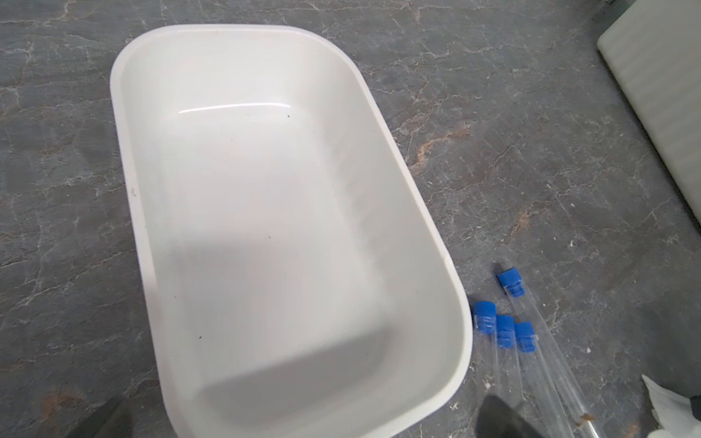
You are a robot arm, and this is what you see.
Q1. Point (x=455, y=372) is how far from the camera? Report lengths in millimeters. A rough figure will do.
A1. 191 mm

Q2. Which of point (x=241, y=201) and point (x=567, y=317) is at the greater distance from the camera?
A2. point (x=567, y=317)

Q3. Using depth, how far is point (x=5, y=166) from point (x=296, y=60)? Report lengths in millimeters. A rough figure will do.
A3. 202 mm

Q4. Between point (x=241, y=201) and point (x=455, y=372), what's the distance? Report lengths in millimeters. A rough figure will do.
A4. 164 mm

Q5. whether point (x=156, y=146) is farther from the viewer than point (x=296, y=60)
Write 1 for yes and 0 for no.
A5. 0

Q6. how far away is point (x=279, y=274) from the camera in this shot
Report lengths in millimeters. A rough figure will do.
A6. 236 mm

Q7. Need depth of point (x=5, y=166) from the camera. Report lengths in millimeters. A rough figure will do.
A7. 192 mm

